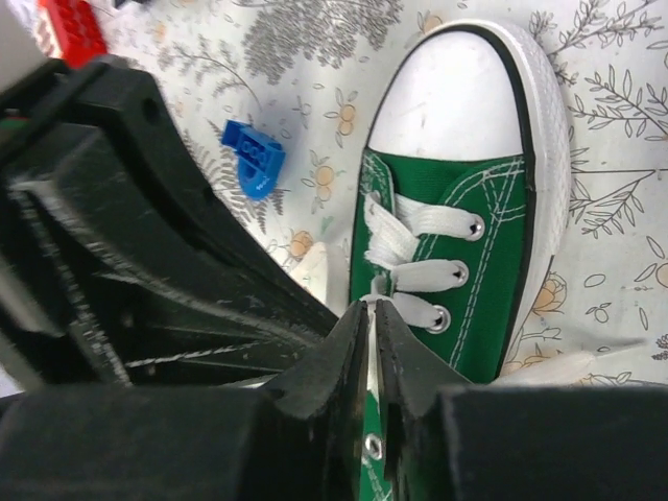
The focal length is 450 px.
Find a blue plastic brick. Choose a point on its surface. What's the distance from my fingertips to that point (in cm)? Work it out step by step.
Where the fingertips would meet: pixel (371, 311), depth ~ 14.9 cm
Blue plastic brick: pixel (257, 148), depth ~ 26.0 cm
Ahead = object depth - fingertip depth = 26.0 - 14.9 = 11.1 cm
Right of the fingertips ~ -6.6 cm
Down from the fingertips ~ -8.0 cm
Distance = sqrt(ahead**2 + right**2 + down**2) = sqrt(11.1**2 + (-6.6)**2 + (-8.0)**2) = 15.2 cm
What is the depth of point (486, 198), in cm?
15.9
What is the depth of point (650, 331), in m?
0.168
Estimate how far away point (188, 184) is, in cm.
13.7
